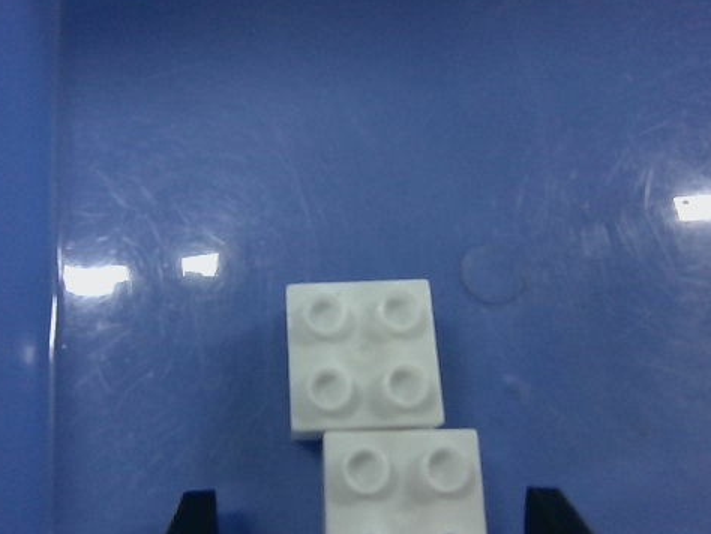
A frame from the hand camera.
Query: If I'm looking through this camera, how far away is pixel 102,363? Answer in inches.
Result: That's 6.5 inches.
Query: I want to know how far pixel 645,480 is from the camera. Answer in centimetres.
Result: The camera is 16.7 centimetres from pixel 645,480.
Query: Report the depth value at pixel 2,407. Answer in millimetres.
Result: Pixel 2,407 sits about 148 millimetres away.
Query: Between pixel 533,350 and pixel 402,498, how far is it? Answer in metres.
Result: Around 0.056 metres, point to point.
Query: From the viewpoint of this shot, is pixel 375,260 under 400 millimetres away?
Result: yes
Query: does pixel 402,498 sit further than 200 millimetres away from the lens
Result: no
